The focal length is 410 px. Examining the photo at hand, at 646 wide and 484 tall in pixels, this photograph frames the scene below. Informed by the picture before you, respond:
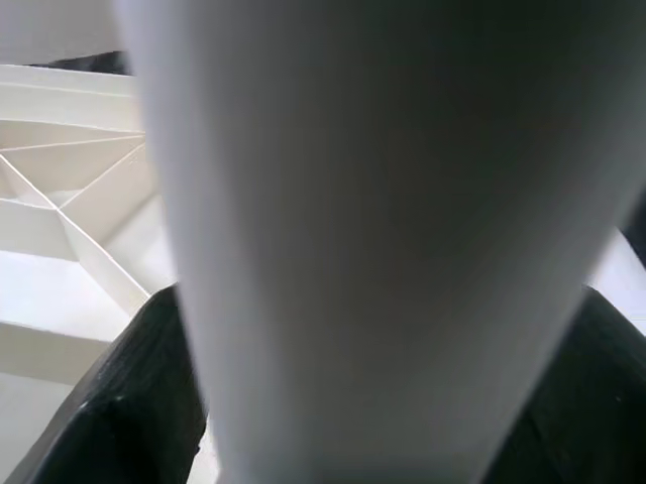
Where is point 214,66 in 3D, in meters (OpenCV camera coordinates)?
(-0.011, -0.018, 0.042)

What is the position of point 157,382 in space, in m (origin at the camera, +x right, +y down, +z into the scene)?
(-0.025, 0.022, 0.061)

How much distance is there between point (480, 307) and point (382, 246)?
1.8 cm

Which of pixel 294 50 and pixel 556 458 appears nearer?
pixel 294 50

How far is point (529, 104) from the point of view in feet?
0.147

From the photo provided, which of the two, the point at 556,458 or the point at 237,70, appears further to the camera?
the point at 556,458

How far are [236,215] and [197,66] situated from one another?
0.062 feet

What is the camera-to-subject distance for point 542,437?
0.071 m

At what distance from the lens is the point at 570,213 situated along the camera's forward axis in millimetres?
71

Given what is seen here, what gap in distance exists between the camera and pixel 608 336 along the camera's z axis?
63mm

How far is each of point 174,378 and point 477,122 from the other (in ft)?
0.187

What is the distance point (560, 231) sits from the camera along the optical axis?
2.72 inches

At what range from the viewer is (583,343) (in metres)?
0.065

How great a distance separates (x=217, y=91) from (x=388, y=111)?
1.8 centimetres

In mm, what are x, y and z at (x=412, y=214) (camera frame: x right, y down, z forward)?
(10, -3, 47)

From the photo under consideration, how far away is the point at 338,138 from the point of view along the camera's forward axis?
0.147 ft

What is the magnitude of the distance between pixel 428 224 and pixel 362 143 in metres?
0.012

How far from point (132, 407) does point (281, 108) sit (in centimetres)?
4.7

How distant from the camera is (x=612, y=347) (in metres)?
0.062

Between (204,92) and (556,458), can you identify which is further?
(556,458)

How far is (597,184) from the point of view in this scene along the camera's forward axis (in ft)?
0.254
